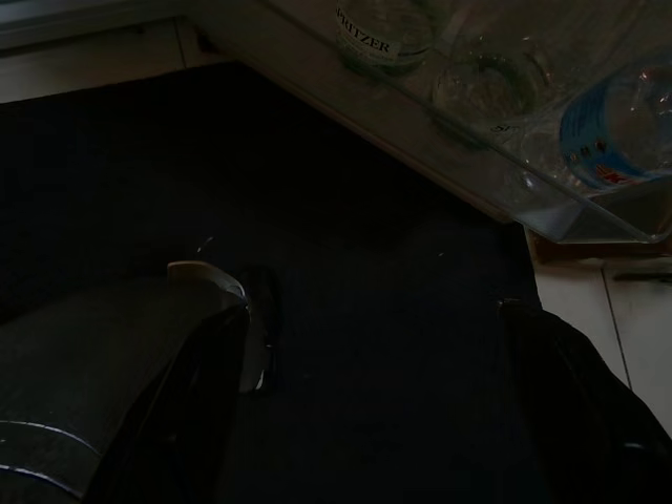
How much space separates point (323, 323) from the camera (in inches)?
23.90

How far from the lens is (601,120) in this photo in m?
0.186

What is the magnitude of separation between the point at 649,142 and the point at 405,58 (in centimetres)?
12.3

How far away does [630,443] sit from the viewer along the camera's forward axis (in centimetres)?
6.3

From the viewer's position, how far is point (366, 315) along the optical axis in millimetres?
615

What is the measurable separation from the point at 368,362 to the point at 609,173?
0.471 meters

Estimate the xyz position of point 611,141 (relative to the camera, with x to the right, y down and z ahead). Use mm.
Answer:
(121, -46, 186)

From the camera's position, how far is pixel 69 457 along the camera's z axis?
109 millimetres

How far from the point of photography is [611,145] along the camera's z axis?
7.36 inches

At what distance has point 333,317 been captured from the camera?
0.610 m

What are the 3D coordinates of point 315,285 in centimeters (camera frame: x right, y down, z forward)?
(-2.8, 5.4, 59.1)

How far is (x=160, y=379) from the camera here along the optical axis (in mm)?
75

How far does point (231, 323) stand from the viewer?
0.098 m

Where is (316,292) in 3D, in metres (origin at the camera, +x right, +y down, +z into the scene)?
(-0.027, 0.064, 0.596)

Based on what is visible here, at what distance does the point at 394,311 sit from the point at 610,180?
432 mm
